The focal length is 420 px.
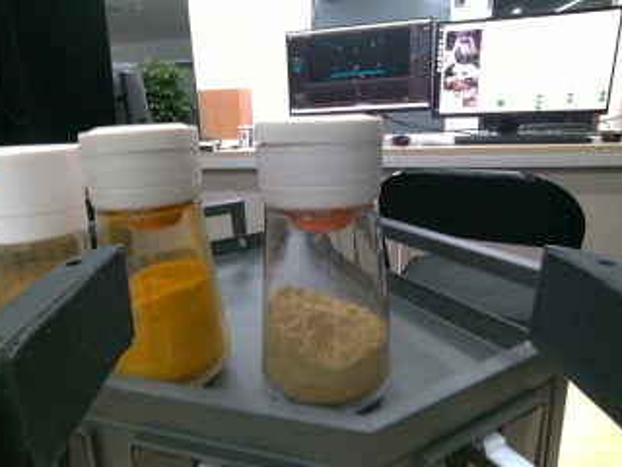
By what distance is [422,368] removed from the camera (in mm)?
260

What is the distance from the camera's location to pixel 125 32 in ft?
13.49

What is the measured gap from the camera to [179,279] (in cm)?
20.7

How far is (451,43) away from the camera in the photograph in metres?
1.63

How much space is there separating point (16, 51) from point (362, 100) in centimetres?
126.2

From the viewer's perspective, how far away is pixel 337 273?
199 millimetres

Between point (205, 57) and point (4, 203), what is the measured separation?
13.675 feet

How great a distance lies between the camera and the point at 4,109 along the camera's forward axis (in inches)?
53.45

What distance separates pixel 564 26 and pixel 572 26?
2.3cm

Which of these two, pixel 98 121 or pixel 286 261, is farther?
pixel 98 121

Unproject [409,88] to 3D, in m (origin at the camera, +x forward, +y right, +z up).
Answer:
(1.757, 0.399, 0.593)

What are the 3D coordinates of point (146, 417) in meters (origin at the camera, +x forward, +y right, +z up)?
(0.180, -0.072, -0.080)

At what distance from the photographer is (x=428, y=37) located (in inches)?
66.48

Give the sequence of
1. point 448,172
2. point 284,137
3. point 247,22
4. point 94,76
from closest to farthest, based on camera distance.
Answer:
1. point 284,137
2. point 448,172
3. point 94,76
4. point 247,22

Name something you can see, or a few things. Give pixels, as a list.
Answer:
- grey tray (451, 366)

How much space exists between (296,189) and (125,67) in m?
2.25

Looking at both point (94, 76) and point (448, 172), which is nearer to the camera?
point (448, 172)

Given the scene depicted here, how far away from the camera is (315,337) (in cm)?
19.9
